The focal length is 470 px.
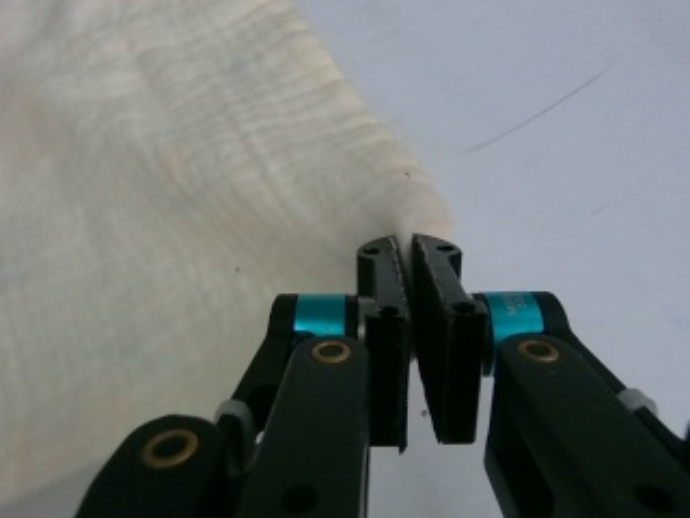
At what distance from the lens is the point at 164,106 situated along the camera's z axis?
20.9 cm

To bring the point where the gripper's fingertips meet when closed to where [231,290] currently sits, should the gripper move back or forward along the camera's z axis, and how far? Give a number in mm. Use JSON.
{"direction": "forward", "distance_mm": 67}

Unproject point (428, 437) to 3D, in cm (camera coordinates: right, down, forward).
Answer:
(3.0, 6.3, 16.5)

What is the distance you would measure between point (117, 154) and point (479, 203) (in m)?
0.157

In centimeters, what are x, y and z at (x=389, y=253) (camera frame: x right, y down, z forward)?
(1.0, -0.1, 10.3)

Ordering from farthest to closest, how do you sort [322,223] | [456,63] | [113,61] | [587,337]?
[456,63] → [113,61] → [587,337] → [322,223]

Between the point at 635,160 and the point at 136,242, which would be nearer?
the point at 136,242

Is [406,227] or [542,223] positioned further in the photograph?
[542,223]

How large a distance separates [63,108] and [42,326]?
0.320ft

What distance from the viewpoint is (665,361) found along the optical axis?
187 millimetres

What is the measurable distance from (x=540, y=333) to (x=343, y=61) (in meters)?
0.193

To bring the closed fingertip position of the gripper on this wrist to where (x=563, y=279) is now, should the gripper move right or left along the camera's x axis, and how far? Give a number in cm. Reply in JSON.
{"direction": "right", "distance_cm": 8.2}

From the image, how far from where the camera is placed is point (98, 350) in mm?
166

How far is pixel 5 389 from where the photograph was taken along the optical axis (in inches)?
6.23

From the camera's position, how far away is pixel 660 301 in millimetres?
198

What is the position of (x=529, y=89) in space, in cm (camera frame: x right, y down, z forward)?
(9.5, -8.7, 23.9)

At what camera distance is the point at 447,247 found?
104 millimetres

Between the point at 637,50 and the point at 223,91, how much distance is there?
9.06 inches

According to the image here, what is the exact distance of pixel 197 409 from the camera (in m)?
0.161

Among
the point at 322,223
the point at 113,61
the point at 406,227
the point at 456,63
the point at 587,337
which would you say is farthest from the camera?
the point at 456,63

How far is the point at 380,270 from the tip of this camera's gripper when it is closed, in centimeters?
2.0

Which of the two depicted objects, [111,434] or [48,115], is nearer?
[111,434]

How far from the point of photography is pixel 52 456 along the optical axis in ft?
0.498

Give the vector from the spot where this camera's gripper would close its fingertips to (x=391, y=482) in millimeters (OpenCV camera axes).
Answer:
(5, 69, 46)

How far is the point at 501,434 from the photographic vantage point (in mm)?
69

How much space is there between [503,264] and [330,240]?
8.0cm

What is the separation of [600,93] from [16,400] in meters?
0.292
